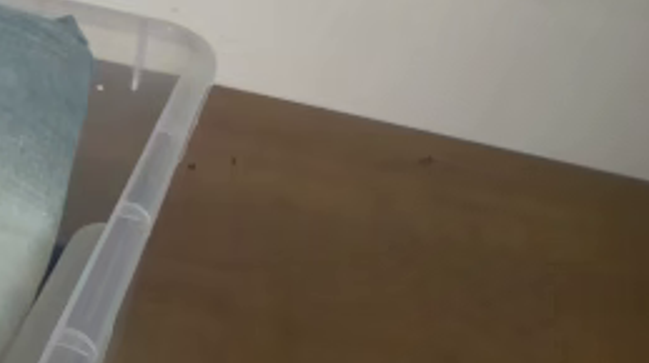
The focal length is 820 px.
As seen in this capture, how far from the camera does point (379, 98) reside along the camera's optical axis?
0.632 metres

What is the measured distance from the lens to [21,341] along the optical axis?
0.204m

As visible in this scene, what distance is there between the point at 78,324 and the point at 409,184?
1.388 feet

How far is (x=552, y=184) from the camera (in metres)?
0.635

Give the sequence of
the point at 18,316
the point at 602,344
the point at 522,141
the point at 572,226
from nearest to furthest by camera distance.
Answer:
the point at 18,316 < the point at 602,344 < the point at 572,226 < the point at 522,141

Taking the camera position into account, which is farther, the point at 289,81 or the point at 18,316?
the point at 289,81

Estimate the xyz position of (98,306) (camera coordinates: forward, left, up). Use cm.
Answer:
(17.4, 5.0, -2.8)

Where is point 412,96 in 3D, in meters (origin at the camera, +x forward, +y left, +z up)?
(0.631, -0.064, 0.065)

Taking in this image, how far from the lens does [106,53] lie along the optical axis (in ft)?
1.058

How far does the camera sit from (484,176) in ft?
2.010

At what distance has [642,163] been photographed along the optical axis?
659mm

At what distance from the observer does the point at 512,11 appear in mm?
598

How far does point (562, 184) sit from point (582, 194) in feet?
0.055

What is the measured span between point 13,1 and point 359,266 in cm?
24.3

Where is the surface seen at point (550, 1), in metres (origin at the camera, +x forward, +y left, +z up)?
(0.594, -0.156, 0.127)

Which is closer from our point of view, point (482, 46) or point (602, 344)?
point (602, 344)

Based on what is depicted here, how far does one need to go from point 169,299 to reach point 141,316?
21 mm

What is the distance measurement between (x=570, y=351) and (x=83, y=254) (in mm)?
302

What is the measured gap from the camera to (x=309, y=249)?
0.470 meters

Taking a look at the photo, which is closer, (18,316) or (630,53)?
(18,316)

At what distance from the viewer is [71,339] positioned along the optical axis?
162 mm

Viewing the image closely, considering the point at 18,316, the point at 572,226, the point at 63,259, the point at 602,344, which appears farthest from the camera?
the point at 572,226

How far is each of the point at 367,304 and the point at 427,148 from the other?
220 millimetres
